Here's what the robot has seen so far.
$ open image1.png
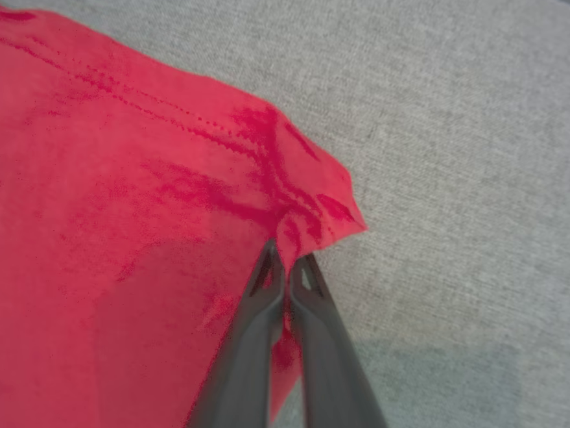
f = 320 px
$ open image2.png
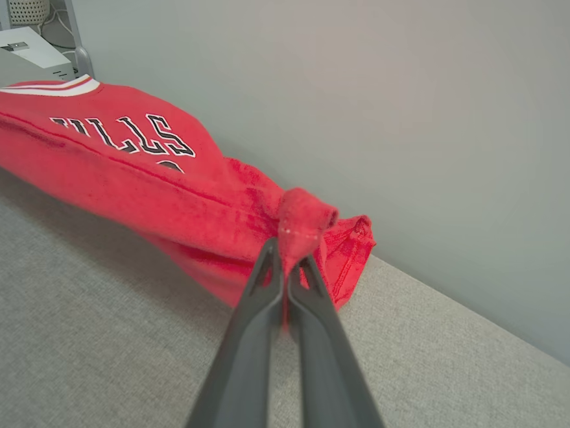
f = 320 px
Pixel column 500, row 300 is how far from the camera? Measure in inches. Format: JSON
{"estimate_in": 18.4}

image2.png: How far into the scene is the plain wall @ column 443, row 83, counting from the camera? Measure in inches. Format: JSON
{"estimate_in": 13.9}

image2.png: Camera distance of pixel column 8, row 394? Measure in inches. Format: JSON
{"estimate_in": 6.8}

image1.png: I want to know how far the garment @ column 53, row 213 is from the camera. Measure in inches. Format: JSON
{"estimate_in": 4.2}

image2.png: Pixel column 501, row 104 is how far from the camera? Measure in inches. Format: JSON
{"estimate_in": 13.2}

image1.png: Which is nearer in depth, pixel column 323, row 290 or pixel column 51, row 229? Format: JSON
{"estimate": "pixel column 323, row 290"}

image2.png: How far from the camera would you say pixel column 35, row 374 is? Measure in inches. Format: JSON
{"estimate_in": 7.2}

